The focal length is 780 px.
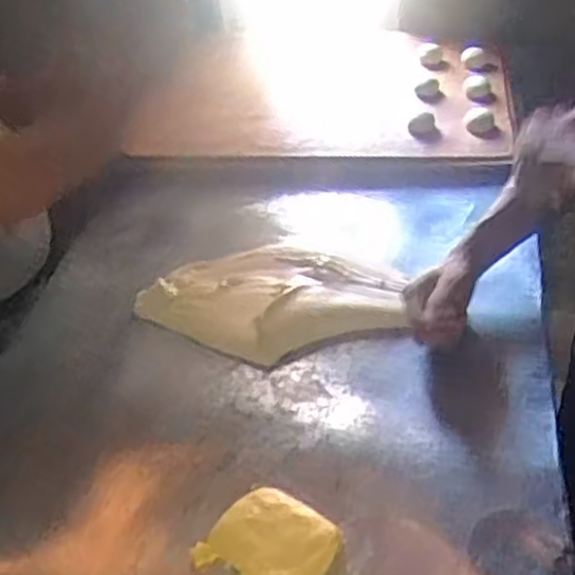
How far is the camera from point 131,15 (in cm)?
104.4

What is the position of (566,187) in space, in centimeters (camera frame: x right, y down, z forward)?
(31.7, -11.3, 86.9)

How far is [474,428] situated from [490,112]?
67.0cm

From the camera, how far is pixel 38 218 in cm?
102.8

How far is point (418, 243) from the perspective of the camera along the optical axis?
1.153 metres

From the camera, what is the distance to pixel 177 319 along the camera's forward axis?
95.5 cm

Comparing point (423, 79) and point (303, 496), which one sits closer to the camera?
point (303, 496)

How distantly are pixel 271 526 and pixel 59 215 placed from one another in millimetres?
530

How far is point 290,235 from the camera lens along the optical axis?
1.120 metres

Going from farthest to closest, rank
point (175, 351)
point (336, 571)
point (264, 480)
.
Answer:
point (175, 351) → point (264, 480) → point (336, 571)

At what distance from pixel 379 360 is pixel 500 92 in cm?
68.3

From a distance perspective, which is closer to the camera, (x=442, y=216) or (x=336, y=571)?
(x=336, y=571)

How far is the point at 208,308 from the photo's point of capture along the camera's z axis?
0.950 metres

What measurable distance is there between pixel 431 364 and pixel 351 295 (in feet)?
0.475

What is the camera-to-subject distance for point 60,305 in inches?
40.84

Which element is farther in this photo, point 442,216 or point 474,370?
point 442,216

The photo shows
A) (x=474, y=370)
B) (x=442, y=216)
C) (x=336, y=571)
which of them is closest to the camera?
(x=336, y=571)

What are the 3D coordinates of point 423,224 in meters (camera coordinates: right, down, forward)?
(0.202, -0.094, 1.151)

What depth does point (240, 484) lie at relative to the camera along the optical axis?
30.67 inches

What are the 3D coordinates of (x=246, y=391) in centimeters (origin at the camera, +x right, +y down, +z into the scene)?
(-4.4, 11.4, 86.6)

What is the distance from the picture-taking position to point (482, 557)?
69.9cm

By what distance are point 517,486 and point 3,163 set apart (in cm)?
70.4

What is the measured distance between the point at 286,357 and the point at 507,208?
0.314 meters
